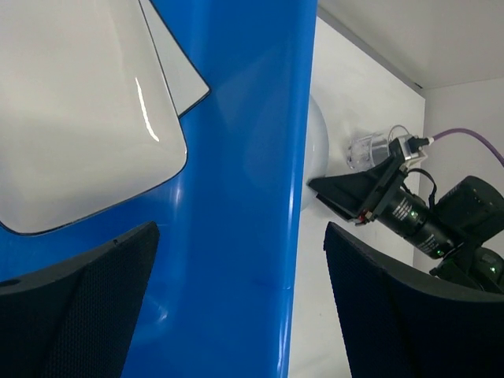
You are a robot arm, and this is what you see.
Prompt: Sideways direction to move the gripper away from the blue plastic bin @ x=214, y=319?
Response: right

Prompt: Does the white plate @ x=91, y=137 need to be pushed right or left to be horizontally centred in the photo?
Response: right

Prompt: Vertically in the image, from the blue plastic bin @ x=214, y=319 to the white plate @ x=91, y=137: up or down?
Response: up

